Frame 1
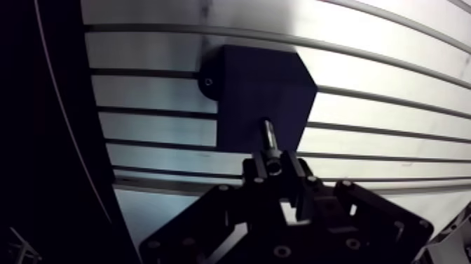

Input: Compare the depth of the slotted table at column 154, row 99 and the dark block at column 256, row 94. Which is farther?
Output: the slotted table
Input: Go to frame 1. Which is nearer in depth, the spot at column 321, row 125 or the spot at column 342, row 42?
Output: the spot at column 342, row 42
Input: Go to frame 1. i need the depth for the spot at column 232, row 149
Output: 24 cm
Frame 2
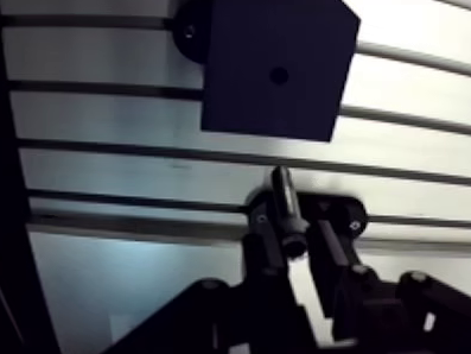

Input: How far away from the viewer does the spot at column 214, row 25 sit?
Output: 21 cm
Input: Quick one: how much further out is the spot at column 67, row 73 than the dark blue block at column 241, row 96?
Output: 6 cm
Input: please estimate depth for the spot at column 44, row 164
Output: 34 cm
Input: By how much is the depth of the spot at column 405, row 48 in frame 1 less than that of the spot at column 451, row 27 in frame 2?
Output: 4 cm
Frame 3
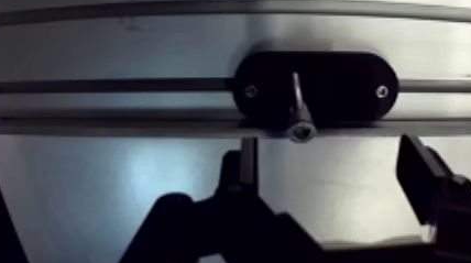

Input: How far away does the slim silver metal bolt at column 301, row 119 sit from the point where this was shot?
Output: 22 cm
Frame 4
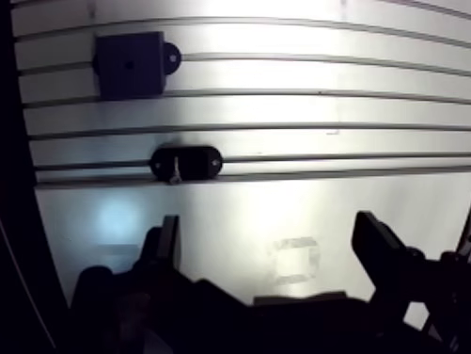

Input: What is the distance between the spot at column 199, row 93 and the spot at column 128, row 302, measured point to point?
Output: 40 cm
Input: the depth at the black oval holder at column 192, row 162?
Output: 51 cm
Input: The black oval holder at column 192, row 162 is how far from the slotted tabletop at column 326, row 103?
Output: 21 cm
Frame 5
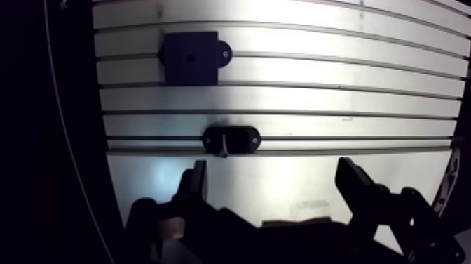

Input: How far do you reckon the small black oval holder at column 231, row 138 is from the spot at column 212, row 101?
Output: 7 cm
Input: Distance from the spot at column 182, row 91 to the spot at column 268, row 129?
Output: 17 cm
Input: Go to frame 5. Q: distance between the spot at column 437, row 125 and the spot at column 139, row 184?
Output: 67 cm
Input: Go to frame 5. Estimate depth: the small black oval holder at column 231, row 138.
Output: 47 cm
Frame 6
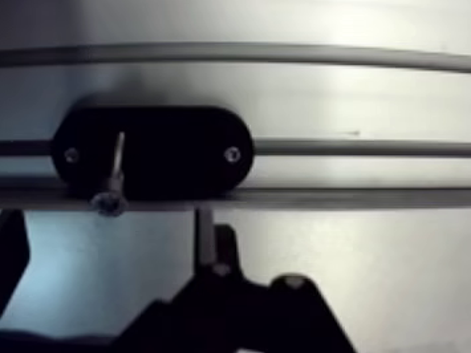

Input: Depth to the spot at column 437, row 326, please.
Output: 31 cm
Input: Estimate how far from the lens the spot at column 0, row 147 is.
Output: 26 cm
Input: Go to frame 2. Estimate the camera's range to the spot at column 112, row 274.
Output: 40 cm
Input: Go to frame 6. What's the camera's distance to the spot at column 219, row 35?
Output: 24 cm
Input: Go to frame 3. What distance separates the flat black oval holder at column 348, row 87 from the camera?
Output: 25 cm
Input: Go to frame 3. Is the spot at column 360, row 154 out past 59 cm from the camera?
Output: no
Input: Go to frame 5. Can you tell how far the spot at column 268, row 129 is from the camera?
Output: 48 cm
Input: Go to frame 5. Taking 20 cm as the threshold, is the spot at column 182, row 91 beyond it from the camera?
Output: yes
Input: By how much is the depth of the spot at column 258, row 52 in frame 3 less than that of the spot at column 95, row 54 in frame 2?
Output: 4 cm
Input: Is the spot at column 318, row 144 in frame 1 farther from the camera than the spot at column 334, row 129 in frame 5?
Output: no
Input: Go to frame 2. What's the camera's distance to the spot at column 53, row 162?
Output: 34 cm
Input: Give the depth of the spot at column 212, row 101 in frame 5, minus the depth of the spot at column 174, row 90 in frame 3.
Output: 19 cm
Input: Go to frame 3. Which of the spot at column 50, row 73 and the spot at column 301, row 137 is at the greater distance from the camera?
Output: the spot at column 50, row 73
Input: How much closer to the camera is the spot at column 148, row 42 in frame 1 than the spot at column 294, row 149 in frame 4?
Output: 29 cm
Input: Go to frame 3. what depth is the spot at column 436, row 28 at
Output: 24 cm
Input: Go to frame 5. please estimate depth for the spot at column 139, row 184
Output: 51 cm
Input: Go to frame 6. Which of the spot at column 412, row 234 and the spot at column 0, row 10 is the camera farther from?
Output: the spot at column 412, row 234
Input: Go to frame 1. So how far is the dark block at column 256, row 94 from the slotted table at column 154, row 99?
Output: 13 cm
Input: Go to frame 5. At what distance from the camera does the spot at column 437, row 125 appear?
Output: 48 cm
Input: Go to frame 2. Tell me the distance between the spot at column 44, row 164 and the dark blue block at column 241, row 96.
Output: 19 cm
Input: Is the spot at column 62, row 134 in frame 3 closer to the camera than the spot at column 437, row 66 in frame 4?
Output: yes
